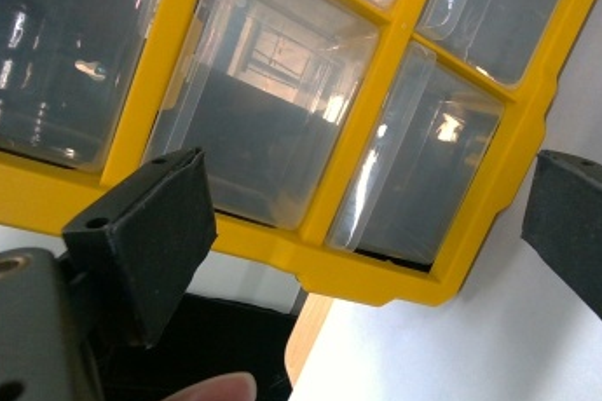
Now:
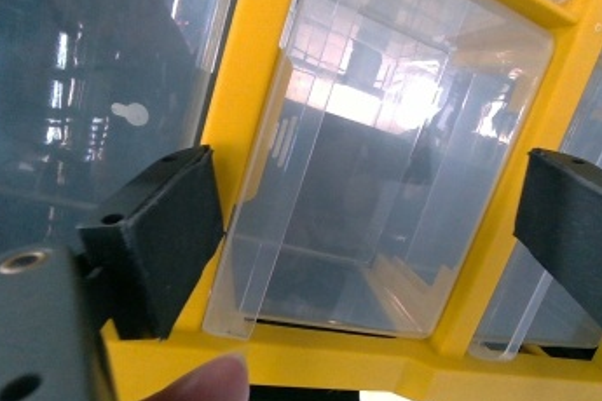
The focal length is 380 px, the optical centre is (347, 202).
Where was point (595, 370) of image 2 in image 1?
[427, 275]
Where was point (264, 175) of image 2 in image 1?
[179, 92]
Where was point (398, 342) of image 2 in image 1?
[276, 230]
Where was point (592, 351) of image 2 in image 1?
[429, 266]
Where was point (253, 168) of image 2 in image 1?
[172, 87]
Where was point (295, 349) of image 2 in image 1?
hidden
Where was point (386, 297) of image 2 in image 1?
[264, 193]
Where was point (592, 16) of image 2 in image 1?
[400, 19]
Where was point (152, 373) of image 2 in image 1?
hidden
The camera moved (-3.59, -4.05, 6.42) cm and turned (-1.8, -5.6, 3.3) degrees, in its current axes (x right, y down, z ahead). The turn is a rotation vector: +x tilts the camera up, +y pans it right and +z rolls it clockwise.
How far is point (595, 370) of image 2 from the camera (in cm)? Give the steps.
Match in image 1: (427, 275)
Lens distortion: small
Corrected for the turn = (427, 275) rotated by (1.8, 5.6, -3.3) degrees = (470, 259)
Disparity in x = 470 − 595 = -125 px
Pixels from centre = 470 − 347 = 123 px
Depth = (focal length × move right − pixels from centre × move ahead) / disparity = (380 × (-3.59) − 123 × 6.42) / (-125) = (-1364.2 − 789.66) / (-125) = -2153.86 / (-125) = 17.2 cm
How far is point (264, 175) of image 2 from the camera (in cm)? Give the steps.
Match in image 1: (179, 92)
Lens distortion: small
Corrected for the turn = (179, 92) rotated by (1.8, 5.6, -3.3) degrees = (214, 92)
Disparity in y = 92 − 175 = -83 px
Pixels from centre = 92 − 202 = -110 px
Depth = (focal length × move down − pixels from centre × move ahead) / disparity = (380 × (-4.05) − (-110) × 6.42) / (-83) = (-1539 − (-706.2)) / (-83) = -832.8 / (-83) = 10.0 cm
